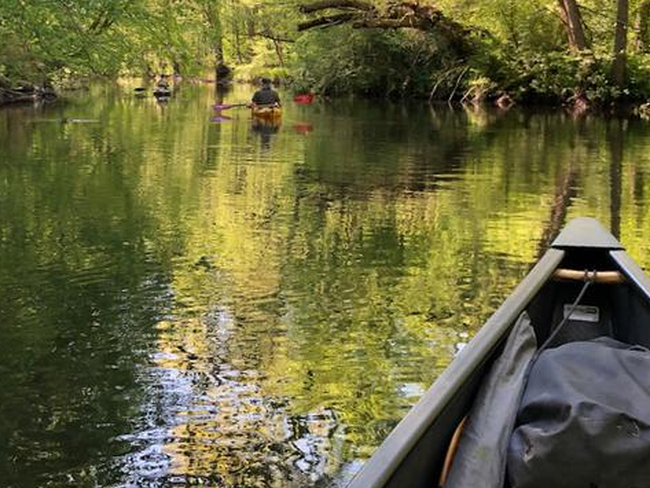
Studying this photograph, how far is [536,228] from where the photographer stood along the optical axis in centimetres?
833

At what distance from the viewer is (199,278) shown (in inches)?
254

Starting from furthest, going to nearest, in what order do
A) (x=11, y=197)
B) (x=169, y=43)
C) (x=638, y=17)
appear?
(x=638, y=17)
(x=169, y=43)
(x=11, y=197)

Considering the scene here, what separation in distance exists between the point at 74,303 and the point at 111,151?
30.6 feet

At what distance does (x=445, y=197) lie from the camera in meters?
10.1

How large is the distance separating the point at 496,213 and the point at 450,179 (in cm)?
236

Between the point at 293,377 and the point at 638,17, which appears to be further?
the point at 638,17

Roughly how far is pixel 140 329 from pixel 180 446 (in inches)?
65.3

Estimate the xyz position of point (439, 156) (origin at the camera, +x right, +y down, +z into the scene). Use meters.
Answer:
(1.96, -1.53, 14.13)

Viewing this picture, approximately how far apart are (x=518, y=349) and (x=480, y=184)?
26.3 ft

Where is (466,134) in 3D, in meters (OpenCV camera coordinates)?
(3.12, -2.45, 18.14)

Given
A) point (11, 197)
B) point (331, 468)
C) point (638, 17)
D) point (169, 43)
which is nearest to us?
point (331, 468)

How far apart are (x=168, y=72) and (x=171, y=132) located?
31.9 m

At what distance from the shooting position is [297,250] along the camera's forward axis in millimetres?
7372

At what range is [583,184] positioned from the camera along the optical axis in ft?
36.1

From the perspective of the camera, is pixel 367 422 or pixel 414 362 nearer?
pixel 367 422

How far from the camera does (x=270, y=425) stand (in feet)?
13.1

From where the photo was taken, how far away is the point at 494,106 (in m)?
27.4

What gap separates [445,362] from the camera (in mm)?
4854

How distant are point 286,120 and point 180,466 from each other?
63.0ft

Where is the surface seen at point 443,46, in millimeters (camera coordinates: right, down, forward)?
(4039, -6790, 27776)

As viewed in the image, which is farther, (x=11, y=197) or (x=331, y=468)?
(x=11, y=197)

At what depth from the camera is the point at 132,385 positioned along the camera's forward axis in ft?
14.4
